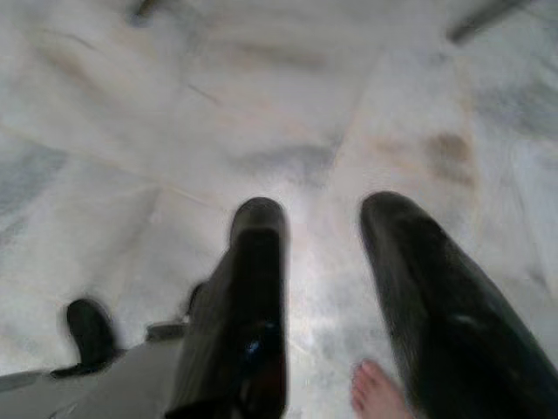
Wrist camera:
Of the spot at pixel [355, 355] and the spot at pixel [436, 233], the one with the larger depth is the spot at pixel [355, 355].
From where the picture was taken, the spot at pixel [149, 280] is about 61.4 cm away.
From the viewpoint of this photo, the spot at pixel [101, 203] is 62.1 cm away.
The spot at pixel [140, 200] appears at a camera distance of 62.6 cm.
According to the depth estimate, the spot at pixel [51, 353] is 59.5 cm from the camera.
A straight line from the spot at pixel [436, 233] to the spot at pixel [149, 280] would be 61.3 cm long.
